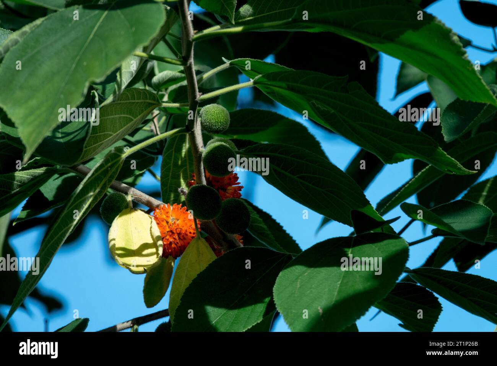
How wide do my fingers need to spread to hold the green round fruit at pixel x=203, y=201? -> 2.0 centimetres
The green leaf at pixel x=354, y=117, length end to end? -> 11.8 centimetres
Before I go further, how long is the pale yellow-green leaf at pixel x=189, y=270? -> 4.8 centimetres
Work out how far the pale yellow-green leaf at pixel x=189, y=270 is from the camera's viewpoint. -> 42.9 centimetres
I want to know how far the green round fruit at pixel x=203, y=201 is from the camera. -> 42.3 centimetres
